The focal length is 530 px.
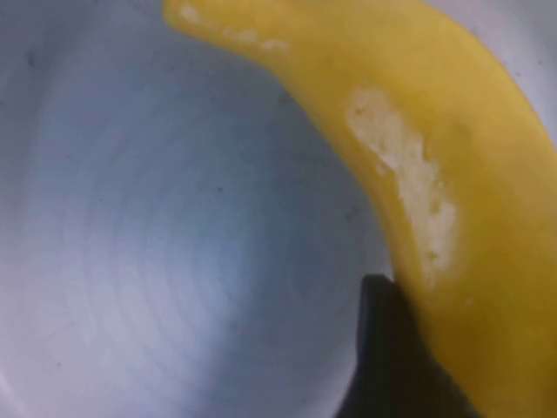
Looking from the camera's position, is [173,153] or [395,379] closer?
[395,379]

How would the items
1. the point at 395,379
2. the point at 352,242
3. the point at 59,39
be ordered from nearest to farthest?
the point at 395,379 → the point at 59,39 → the point at 352,242

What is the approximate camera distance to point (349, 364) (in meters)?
0.146

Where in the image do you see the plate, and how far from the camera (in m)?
[173,245], 0.130 m

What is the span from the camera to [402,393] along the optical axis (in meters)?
0.071

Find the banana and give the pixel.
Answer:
(452, 156)

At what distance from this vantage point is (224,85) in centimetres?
12.1

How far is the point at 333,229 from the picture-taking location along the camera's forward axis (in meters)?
0.135

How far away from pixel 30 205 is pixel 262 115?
5.7 centimetres

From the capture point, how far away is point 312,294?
0.457ft

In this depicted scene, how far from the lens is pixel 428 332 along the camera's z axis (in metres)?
0.104

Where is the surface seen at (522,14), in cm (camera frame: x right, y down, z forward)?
(5.5, -4.6, 11.9)

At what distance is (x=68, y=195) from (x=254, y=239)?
45mm

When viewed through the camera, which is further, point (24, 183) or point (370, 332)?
point (24, 183)

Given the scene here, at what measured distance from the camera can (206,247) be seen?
132 mm

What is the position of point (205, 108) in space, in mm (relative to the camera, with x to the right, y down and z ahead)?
(-16, -26, 122)

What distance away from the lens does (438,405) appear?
0.067 metres

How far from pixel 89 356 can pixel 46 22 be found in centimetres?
7.9
